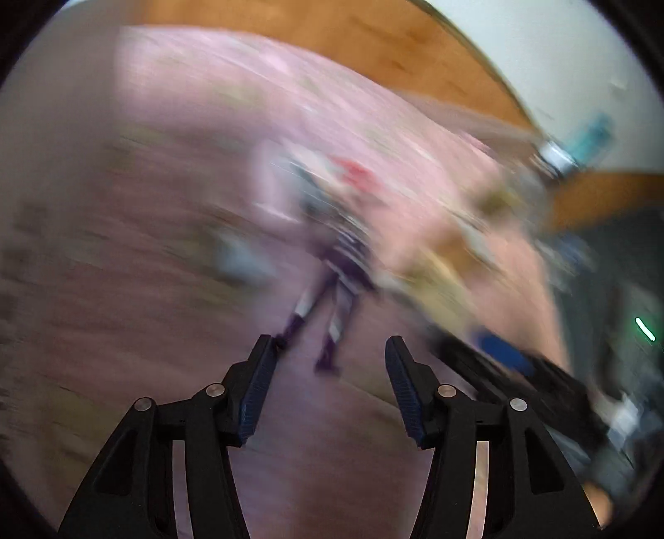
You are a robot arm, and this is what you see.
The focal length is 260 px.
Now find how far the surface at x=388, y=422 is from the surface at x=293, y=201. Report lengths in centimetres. Around 16.1 cm, point to point.
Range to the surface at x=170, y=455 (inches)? That's 2.3 in.
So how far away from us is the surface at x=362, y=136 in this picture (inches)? That's 10.7 in.
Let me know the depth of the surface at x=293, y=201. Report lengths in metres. The camera is 0.174 m from the surface at x=293, y=201.
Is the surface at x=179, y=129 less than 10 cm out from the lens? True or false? False
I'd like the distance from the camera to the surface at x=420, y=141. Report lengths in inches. Approximately 14.4 in.
